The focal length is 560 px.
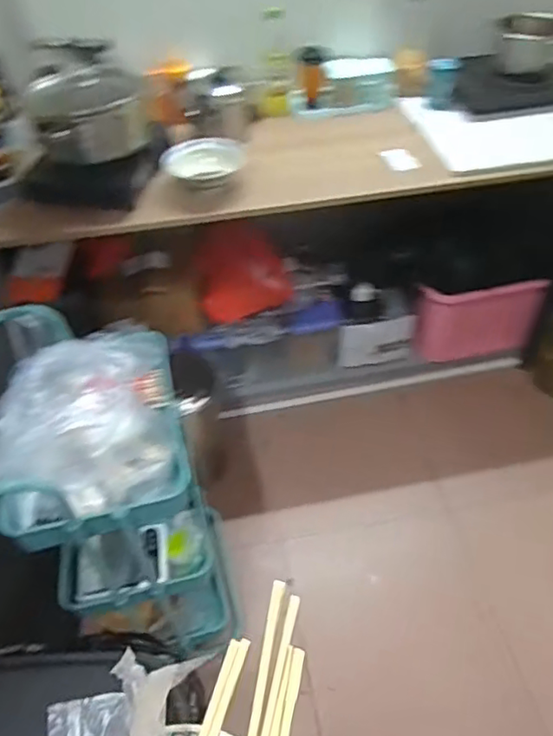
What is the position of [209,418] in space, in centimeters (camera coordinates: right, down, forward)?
(-18.7, 14.1, 157.2)

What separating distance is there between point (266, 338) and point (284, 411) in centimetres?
34.7

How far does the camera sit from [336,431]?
198.1 cm

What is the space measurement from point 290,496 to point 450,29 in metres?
1.529

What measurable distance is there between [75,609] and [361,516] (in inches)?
36.24

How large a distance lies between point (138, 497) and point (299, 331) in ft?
3.271

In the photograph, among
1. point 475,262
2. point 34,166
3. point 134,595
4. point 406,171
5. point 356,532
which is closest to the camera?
point 134,595

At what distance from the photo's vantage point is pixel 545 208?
5.810 feet

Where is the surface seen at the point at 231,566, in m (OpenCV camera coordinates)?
(-0.121, 0.539, 1.530)

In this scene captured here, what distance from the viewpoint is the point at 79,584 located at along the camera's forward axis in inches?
42.73

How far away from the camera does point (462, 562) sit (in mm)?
1629

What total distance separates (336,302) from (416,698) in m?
1.127

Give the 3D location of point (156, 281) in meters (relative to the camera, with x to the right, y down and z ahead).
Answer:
(-0.376, -0.270, 1.769)

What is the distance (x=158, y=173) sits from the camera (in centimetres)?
136.2

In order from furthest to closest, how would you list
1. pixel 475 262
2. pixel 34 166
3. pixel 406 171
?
pixel 475 262
pixel 406 171
pixel 34 166

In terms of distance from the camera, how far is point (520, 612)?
1.492 metres

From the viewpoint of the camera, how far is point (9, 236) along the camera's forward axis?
51.54 inches

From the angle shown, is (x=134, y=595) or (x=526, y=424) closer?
(x=134, y=595)

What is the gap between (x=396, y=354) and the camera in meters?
1.931

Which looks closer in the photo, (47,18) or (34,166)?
(34,166)

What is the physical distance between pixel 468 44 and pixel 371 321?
85.9 cm

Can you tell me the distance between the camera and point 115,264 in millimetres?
1689

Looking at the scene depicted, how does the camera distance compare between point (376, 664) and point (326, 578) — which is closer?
point (376, 664)
